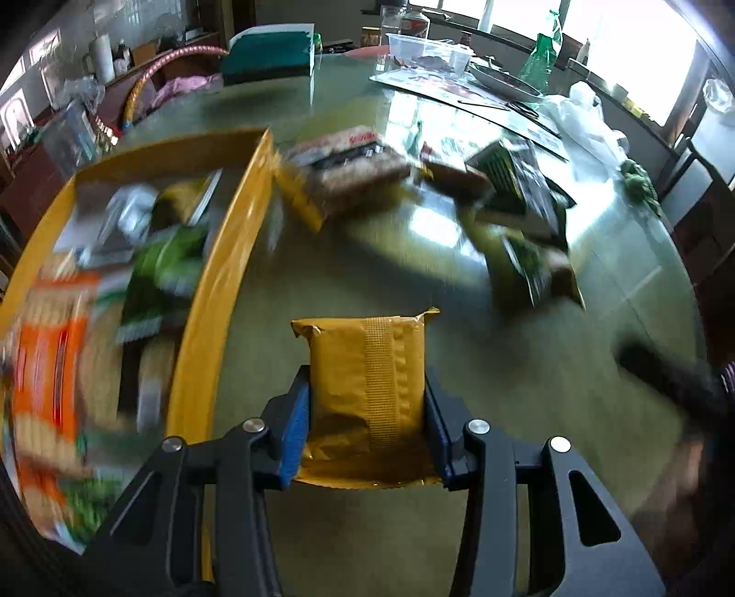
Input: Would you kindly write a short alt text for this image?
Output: A black two-fingered gripper holds a wrapped packet above a shiny table, beside an open box of snacks.
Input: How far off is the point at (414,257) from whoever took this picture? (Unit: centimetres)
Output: Approx. 19 cm
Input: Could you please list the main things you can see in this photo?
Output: A gripper, several snack packets, an open box, a glass-topped table, a plastic bottle and some plastic bags are in view.
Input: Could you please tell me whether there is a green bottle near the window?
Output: Yes, there is.
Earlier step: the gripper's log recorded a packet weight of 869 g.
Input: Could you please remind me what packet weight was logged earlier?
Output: 869 g
